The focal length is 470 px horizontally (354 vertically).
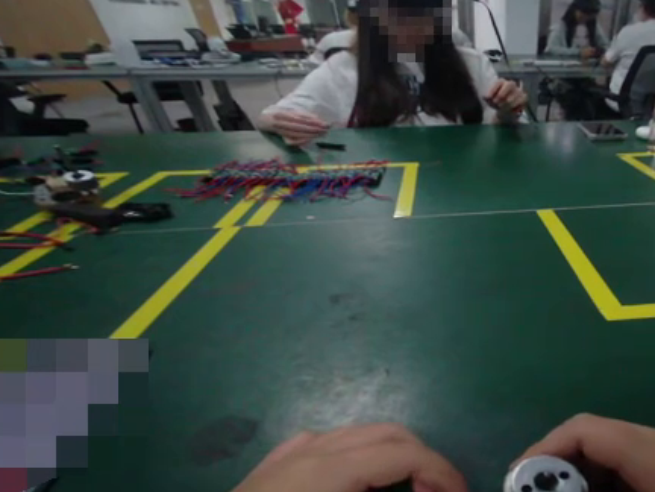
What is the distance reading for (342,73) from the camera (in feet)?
3.965

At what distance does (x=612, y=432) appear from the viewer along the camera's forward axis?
0.529 ft

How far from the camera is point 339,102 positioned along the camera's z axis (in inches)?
48.05

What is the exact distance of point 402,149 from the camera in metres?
1.182

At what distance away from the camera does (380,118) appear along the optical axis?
3.843 ft

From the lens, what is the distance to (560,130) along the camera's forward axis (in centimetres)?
92.2

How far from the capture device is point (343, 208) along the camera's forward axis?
25.20 inches
